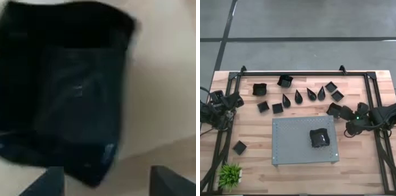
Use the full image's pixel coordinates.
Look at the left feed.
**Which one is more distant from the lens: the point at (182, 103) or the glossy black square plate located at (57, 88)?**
glossy black square plate located at (57, 88)

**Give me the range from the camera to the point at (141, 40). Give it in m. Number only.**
0.205

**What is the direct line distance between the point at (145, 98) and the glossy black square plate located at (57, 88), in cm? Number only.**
5.7

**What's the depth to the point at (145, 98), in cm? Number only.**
20.2

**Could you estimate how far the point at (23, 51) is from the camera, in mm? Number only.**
222

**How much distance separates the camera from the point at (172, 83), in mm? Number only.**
196

